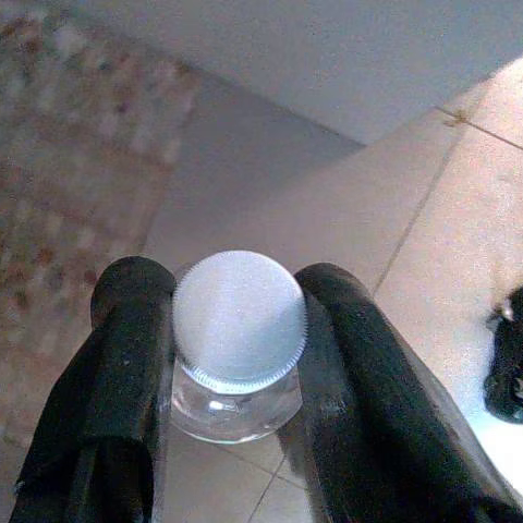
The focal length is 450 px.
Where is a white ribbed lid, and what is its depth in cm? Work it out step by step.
Position in the image: (239, 304)
Edge pixels: (239, 251), (239, 393)
Apparent size = 393 − 251 = 142 px
Physical size ≈ 2.8 cm
Depth = focal length × physical size / apparent size = 450 × 2.8 / 142 = 8.9 cm
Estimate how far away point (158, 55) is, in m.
0.664
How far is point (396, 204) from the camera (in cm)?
65.5
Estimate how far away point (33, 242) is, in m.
0.704
